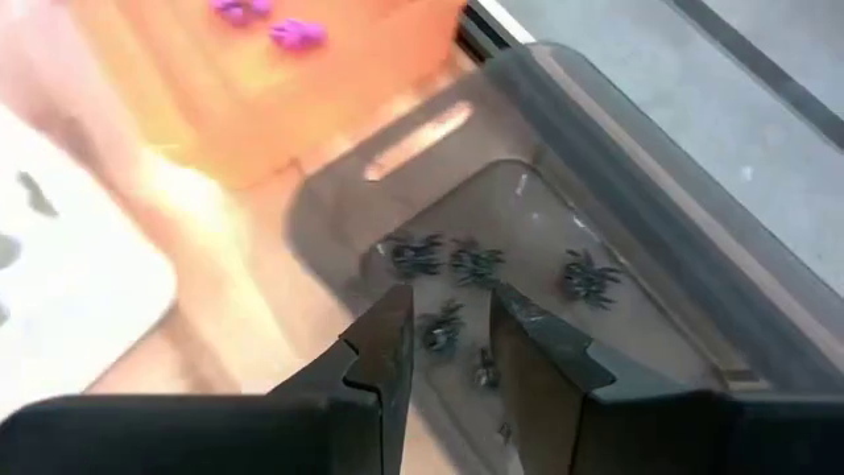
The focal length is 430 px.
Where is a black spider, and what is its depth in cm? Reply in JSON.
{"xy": [584, 279], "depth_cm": 22.3}
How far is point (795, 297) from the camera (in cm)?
17.5
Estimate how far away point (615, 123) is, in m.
0.170
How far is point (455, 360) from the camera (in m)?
0.214
